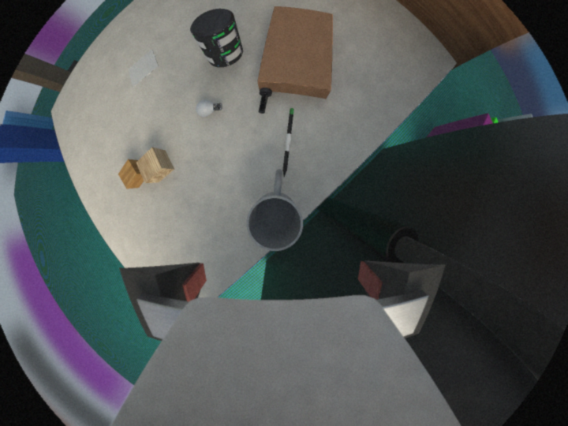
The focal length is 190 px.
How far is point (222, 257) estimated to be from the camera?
34.6 cm

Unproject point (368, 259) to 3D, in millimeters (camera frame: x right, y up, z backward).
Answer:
(237, -131, -482)

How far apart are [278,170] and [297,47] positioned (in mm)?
240

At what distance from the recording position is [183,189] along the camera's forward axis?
0.322 metres

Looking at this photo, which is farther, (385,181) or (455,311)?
(385,181)

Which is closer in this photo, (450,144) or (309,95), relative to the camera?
(309,95)

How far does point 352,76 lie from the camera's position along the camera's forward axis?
0.294 metres

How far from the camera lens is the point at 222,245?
0.342m

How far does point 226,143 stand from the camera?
311 mm

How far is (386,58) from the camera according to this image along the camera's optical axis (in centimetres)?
28.4

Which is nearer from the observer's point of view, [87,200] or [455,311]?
[455,311]

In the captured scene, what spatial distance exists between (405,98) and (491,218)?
0.315m

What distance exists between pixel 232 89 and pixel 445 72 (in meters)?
0.572

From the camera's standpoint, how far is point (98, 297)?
1.310 m

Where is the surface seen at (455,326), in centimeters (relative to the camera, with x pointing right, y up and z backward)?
(26.0, -17.1, -16.4)

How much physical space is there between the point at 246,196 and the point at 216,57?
269mm

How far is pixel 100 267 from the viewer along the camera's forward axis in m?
1.245
